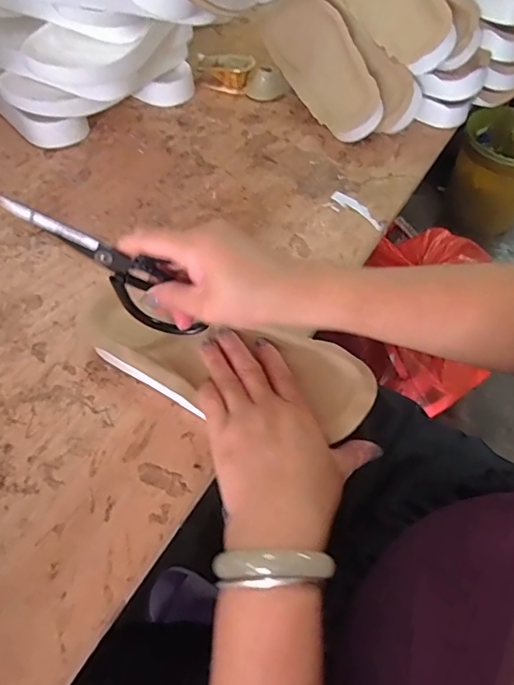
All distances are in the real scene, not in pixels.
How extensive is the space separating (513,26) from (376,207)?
30.2 centimetres

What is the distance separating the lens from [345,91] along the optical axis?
23.49 inches

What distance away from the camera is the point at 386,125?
61.5 cm

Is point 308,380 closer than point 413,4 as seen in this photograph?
Yes

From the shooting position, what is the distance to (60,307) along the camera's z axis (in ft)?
1.54

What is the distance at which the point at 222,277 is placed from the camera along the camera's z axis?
335 millimetres

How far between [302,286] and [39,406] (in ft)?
0.77

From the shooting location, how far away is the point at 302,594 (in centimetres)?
28.3

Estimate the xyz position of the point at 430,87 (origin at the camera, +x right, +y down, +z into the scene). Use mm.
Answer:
(221, -326, 605)

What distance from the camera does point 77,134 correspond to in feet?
1.97

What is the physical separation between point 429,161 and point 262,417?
0.43 metres

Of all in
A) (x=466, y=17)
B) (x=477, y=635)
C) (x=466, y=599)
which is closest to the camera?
(x=477, y=635)

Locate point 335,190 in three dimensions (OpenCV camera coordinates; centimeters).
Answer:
(9.3, -17.9, 57.1)

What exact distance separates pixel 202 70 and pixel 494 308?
0.54 meters

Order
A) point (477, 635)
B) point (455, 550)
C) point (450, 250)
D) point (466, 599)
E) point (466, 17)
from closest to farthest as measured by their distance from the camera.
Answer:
point (477, 635), point (466, 599), point (455, 550), point (466, 17), point (450, 250)

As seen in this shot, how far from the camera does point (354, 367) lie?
40.4cm

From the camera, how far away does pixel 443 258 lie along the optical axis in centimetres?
115.9

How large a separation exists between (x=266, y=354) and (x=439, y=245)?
3.056ft

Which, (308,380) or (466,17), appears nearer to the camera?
(308,380)

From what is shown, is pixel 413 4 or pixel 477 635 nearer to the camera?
pixel 477 635

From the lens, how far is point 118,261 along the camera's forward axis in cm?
35.1

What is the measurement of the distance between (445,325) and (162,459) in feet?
0.77

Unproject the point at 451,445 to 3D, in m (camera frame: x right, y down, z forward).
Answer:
(0.222, 0.116, 0.563)
